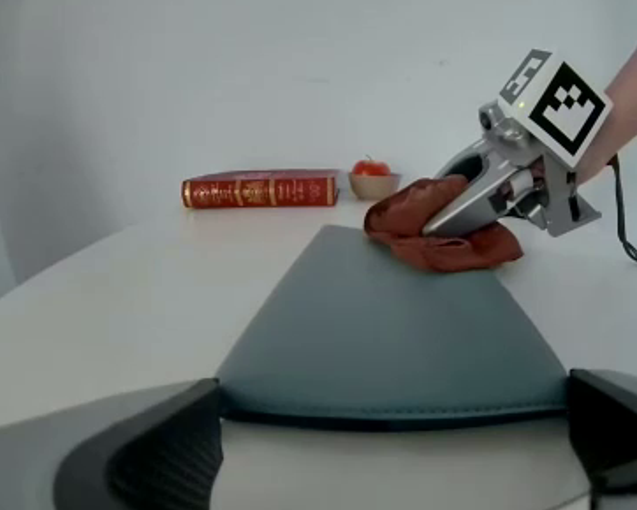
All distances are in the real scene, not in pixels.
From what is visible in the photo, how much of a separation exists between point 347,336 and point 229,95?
672 millimetres

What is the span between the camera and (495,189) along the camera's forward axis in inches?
6.86

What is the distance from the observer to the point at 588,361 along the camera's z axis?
3.90 inches

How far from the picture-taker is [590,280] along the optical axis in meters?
0.179

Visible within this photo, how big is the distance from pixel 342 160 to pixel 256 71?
299mm

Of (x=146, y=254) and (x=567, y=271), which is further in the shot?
(x=146, y=254)

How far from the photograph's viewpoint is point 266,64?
1.831ft

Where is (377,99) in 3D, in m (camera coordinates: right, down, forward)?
(0.119, -0.357, 0.544)

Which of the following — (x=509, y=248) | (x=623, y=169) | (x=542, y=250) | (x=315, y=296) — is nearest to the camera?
(x=315, y=296)

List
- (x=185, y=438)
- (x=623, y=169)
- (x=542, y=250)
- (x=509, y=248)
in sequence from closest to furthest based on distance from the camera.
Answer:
(x=185, y=438)
(x=509, y=248)
(x=542, y=250)
(x=623, y=169)

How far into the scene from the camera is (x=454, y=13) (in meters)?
0.431

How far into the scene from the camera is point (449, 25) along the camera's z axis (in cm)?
44.6

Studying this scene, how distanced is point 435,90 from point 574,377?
639 mm

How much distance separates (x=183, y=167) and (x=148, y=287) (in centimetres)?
56.8

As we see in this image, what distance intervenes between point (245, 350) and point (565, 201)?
0.273 meters

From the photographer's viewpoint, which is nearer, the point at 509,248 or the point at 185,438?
the point at 185,438

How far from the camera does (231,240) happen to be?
31.9 cm

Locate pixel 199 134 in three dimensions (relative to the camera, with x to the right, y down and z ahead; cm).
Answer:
(-30.8, -29.6, 64.2)

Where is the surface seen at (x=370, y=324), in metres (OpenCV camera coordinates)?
(0.026, 0.036, 0.133)

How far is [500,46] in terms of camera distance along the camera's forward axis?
43.2 centimetres

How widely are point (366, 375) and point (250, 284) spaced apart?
0.437 feet

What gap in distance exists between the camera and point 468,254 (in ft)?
0.654

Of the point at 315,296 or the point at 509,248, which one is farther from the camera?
the point at 509,248
